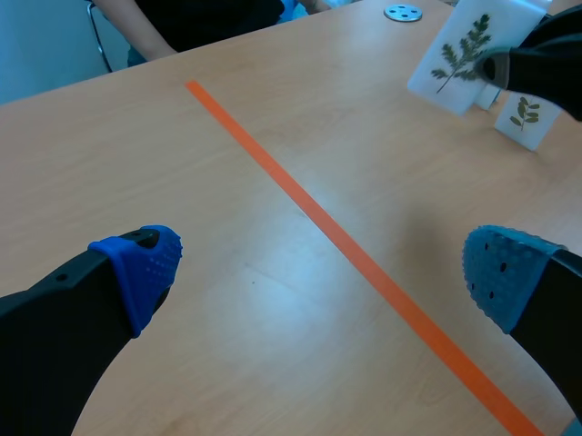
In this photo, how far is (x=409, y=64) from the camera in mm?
579

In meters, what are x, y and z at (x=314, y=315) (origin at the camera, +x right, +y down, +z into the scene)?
(0.017, 0.080, 0.314)

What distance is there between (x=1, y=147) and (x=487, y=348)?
0.58 m

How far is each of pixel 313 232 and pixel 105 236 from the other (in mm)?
211

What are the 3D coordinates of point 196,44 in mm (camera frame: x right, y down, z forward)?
(-225, -417, 820)

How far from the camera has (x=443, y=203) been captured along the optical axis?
1.306 feet

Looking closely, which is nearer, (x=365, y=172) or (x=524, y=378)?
(x=524, y=378)

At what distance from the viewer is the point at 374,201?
39.7 cm

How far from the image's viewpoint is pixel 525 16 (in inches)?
9.71

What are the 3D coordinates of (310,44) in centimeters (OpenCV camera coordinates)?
(2.8, -30.7, 60.6)

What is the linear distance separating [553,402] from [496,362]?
0.05 meters

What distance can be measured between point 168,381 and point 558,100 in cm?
34.8

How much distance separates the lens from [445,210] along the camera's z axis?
0.39 meters

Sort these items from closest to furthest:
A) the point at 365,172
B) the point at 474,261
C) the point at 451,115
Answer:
the point at 474,261
the point at 365,172
the point at 451,115

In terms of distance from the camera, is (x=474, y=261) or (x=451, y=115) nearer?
(x=474, y=261)

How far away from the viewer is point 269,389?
278mm

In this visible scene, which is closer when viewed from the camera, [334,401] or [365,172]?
[334,401]

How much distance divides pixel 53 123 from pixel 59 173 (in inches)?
4.02

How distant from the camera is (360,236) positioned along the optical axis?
1.204ft

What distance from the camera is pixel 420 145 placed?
45.8cm

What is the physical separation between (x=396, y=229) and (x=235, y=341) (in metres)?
0.20

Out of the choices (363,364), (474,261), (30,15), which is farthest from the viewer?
(30,15)

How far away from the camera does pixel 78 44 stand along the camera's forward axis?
903 millimetres
